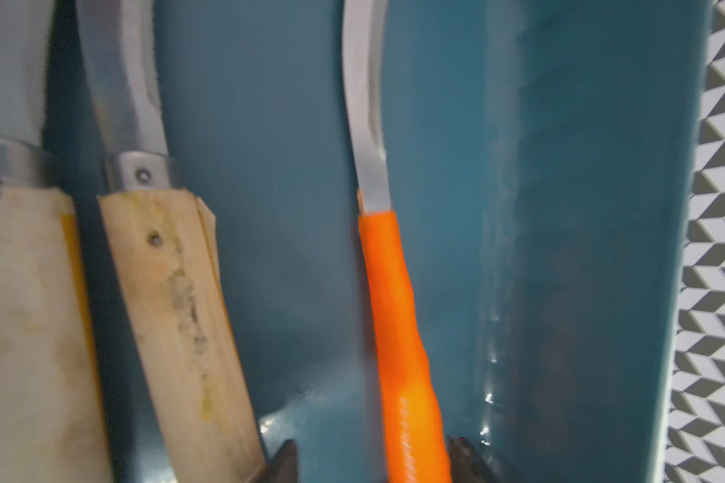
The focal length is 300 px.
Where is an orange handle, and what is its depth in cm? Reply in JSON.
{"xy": [415, 443], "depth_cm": 10.7}
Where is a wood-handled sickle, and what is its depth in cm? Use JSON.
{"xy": [157, 222], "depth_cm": 7.3}
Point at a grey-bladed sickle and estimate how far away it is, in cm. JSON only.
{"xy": [116, 20], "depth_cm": 6.9}
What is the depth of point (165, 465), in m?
0.101
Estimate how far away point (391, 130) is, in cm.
12.6
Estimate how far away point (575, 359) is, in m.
0.143
